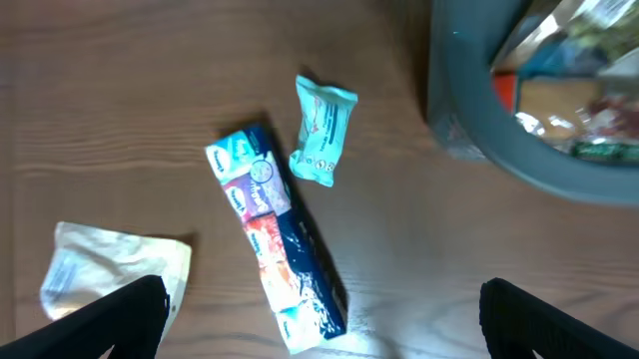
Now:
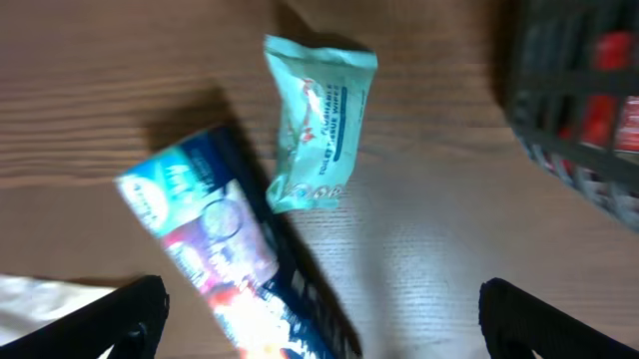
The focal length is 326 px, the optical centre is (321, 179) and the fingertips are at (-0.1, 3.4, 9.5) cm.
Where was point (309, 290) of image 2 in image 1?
[309, 237]
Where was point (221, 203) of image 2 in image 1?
[261, 162]
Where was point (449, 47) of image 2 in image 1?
[396, 90]
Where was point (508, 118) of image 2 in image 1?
[431, 131]
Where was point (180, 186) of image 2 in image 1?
[240, 152]
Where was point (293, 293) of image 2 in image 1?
[298, 227]
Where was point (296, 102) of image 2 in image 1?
[309, 110]
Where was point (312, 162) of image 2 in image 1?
[316, 143]
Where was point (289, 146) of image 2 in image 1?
[304, 139]
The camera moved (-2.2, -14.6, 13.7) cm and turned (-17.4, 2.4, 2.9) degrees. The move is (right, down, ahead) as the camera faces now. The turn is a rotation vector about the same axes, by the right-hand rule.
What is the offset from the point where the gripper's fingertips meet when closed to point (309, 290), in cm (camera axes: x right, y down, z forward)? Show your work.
Match in image 1: (309, 237)
Lens distortion: small
With the camera's turn undone = (309, 237) rotated by (17.4, -2.4, -2.9) degrees = (296, 138)
Disparity in y = 138 - 290 = -152 px
Pixels from centre = 138 - 179 = -41 px
Depth = (focal length * move down - pixels from centre * move ahead) / disparity = (326 * (-14.6) - (-41) * 13.7) / (-152) = (-4759.6 - (-561.7)) / (-152) = -4197.9 / (-152) = 27.6 cm
Right of the camera = (x - centre x) * depth / focal length = (309 - 321) * 27.6 / 326 = -1.0 cm
Down from the camera = (y - centre y) * depth / focal length = (290 - 179) * 27.6 / 326 = 9.4 cm
Offset = (right, down, depth) - fingertips = (-1.0, 9.4, 27.6) - (-0.1, 3.4, 9.5) = (-0.9, 6.0, 18.1) cm
If I closed now, would that point be between the fingertips? no
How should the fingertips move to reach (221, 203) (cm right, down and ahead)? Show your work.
Match in image 1: (261, 162)
Lens distortion: small
With the camera's turn undone = (261, 162) rotated by (17.4, -2.4, -2.9) degrees = (239, 61)
Disparity in y = 61 - 203 = -142 px
Pixels from centre = 61 - 179 = -118 px
Depth = (focal length * move down - pixels from centre * move ahead) / disparity = (326 * (-14.6) - (-118) * 13.7) / (-142) = (-4759.6 - (-1616.6)) / (-142) = -3143 / (-142) = 22.1 cm
Right of the camera = (x - centre x) * depth / focal length = (221 - 321) * 22.1 / 326 = -6.8 cm
Down from the camera = (y - centre y) * depth / focal length = (203 - 179) * 22.1 / 326 = 1.6 cm
Offset = (right, down, depth) - fingertips = (-6.8, 1.6, 22.1) - (-0.1, 3.4, 9.5) = (-6.7, -1.8, 12.6) cm
If I closed now, would that point be between the fingertips? no
